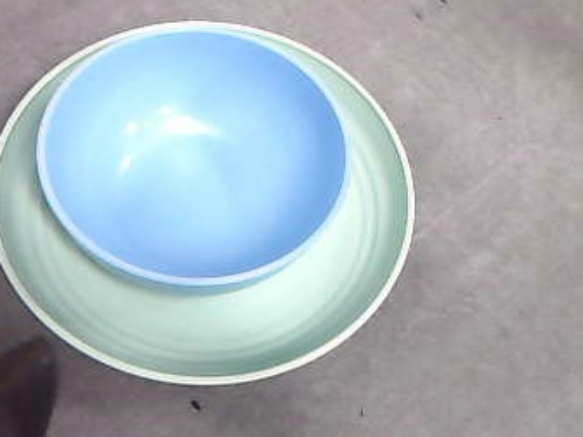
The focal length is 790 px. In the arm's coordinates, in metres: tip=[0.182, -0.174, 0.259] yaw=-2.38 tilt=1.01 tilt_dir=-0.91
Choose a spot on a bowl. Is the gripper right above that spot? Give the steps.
Bowl: at (193, 146)
Where the gripper would land: below the picture
Error right in the picture ≈ -0.050 m
Error up in the picture ≈ 0.210 m
Picture right, in the arm's axes = (cos(yaw), sin(yaw)) = (cos(-2.38), sin(-2.38)) = (-0.724, -0.690)
Picture up, in the arm's axes = (-sin(yaw), cos(yaw)) = (0.690, -0.724)
Move = error right × picture right + error up × picture up = -0.050 × (-0.724, -0.690) + 0.210 × (0.690, -0.724) = (0.181, -0.118) m
Target = tip + move = (0.182, -0.174) + (0.181, -0.118) = (0.363, -0.292) m
Length of the move = √(0.181² + (-0.118)²) = 0.216 m
Lined up (within 0.02 m)? 0.216 ≥ 0.02, so no
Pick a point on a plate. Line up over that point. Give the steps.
Plate: at (262, 328)
Where the gripper would land: below the picture
Error right in the picture ≈ -0.007 m
Error up in the picture ≈ 0.106 m
Picture right, in the arm's axes = (cos(yaw), sin(yaw)) = (cos(-2.38), sin(-2.38)) = (-0.724, -0.690)
Picture up, in the arm's axes = (-sin(yaw), cos(yaw)) = (0.690, -0.724)
Move = error right × picture right + error up × picture up = -0.007 × (-0.724, -0.690) + 0.106 × (0.690, -0.724) = (0.078, -0.072) m
Target = tip + move = (0.182, -0.174) + (0.078, -0.072) = (0.260, -0.246) m
Length of the move = √(0.078² + (-0.072)²) = 0.106 m
Lined up before moving (within 0.02 m)? 0.106 ≥ 0.02, so no
